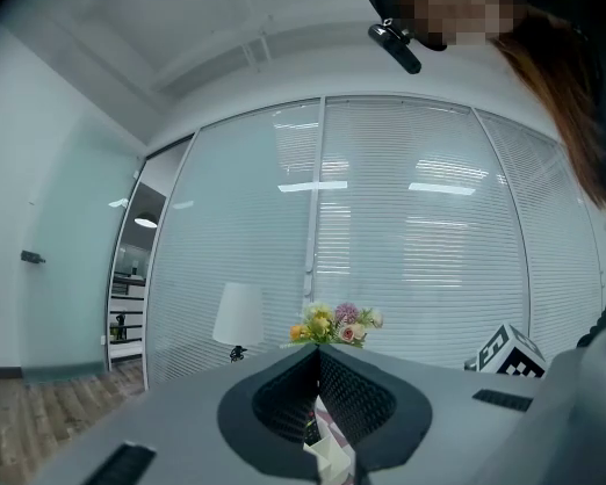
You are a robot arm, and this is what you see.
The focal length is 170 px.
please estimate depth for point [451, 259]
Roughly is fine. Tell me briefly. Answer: The depth at point [451, 259] is 603 millimetres.
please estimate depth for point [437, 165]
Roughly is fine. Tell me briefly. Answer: The depth at point [437, 165] is 749 millimetres.
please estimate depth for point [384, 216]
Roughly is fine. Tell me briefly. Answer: The depth at point [384, 216] is 733 millimetres.
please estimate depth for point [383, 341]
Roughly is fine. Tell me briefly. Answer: The depth at point [383, 341] is 577 millimetres.
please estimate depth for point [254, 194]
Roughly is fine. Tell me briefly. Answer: The depth at point [254, 194] is 945 millimetres.
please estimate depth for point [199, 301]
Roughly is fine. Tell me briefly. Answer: The depth at point [199, 301] is 836 millimetres.
